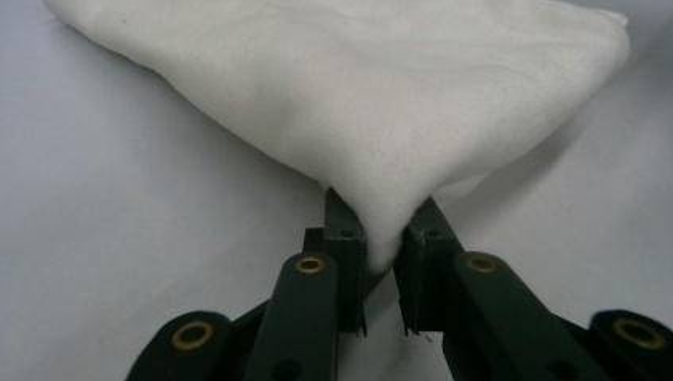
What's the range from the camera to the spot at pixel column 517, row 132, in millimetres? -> The depth is 87mm.
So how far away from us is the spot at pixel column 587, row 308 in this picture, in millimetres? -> It's 108mm away.
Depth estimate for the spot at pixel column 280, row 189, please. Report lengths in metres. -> About 0.119m from the camera.
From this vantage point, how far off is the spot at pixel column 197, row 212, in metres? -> Roughly 0.111m.
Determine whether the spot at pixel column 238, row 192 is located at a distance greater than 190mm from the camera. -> no
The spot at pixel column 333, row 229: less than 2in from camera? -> no
